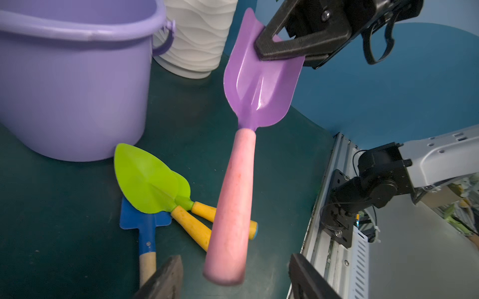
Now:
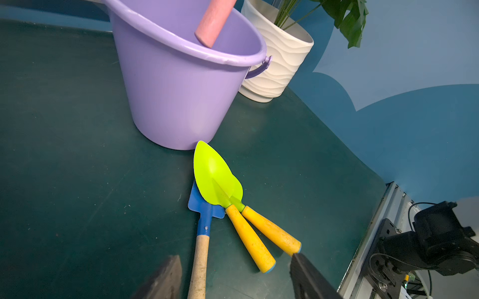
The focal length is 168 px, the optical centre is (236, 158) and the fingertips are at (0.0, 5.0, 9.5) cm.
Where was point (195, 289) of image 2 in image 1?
out of view
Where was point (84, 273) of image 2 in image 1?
out of view
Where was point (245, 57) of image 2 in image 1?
[125, 26]
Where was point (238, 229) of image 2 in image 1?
[189, 231]
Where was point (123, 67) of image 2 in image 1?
out of view
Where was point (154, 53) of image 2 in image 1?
out of view
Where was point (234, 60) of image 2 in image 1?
[105, 32]
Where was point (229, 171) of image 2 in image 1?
[168, 169]
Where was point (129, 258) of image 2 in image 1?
out of view
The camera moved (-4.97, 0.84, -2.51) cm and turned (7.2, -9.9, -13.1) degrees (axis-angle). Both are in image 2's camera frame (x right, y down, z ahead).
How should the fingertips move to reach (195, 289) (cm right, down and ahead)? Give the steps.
Same point in image 1: out of view, so can't triangulate
Depth: about 18.9 cm
Right of the camera: about -4.7 cm
Down from the camera: about 13.8 cm
From the fingertips = (right, down, depth) - fingertips = (-4.7, 13.8, 18.9) - (0.0, 5.0, 9.5) = (-4.7, 8.8, 9.4) cm
Is that point where the fingertips would close? no
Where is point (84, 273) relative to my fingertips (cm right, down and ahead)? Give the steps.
Same point in image 1: out of view, so can't triangulate
Depth: about 17.2 cm
Right of the camera: about -15.7 cm
Down from the camera: about 11.0 cm
From the fingertips = (right, down, depth) - fingertips = (-15.7, 11.0, 17.2) - (0.0, 5.0, 9.5) = (-15.7, 6.0, 7.7) cm
Is that point where the fingertips would close? no
